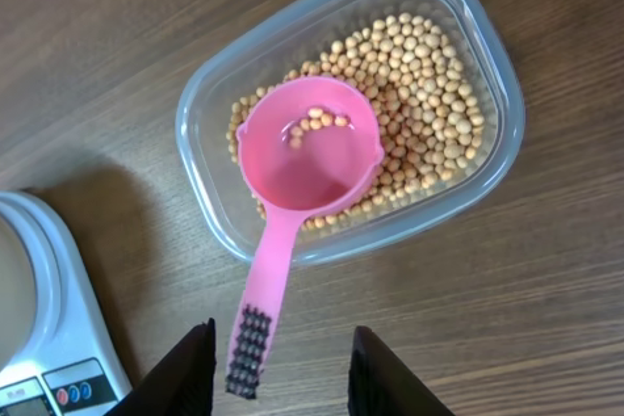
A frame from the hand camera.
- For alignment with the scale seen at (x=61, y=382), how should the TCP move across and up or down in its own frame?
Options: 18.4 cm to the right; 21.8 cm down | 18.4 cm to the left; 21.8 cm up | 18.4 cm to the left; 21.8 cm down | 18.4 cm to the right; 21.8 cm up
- 18.4 cm to the left; 21.8 cm down
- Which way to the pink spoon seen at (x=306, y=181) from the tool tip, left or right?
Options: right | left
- right
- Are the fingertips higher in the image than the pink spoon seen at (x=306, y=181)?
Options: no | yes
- no
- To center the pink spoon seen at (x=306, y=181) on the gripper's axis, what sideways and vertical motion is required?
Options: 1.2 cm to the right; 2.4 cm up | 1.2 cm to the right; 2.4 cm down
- 1.2 cm to the right; 2.4 cm down
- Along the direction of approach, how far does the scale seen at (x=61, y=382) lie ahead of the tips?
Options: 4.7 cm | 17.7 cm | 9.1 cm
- 17.7 cm
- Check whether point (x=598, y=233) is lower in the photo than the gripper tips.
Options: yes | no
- no
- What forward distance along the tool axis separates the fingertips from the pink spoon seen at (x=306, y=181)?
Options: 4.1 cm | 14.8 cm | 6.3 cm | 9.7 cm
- 14.8 cm
